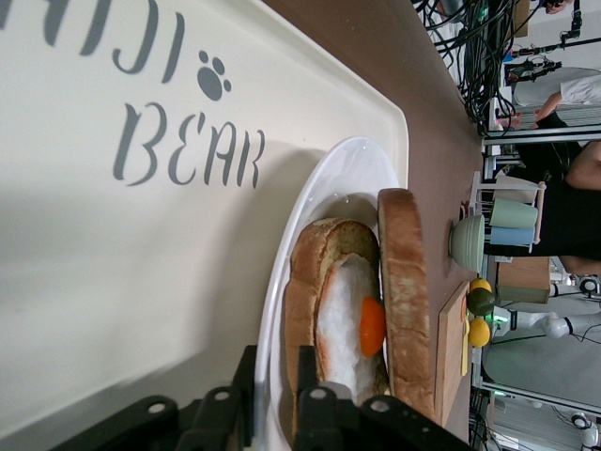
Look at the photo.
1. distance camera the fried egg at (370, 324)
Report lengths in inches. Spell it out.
eight inches
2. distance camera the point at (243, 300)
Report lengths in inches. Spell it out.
seven inches
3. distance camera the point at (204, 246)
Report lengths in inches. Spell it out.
six inches
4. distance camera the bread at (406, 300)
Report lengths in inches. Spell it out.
seven inches
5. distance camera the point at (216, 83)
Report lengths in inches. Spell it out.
six inches
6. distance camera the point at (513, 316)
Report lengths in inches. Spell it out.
ninety-three inches
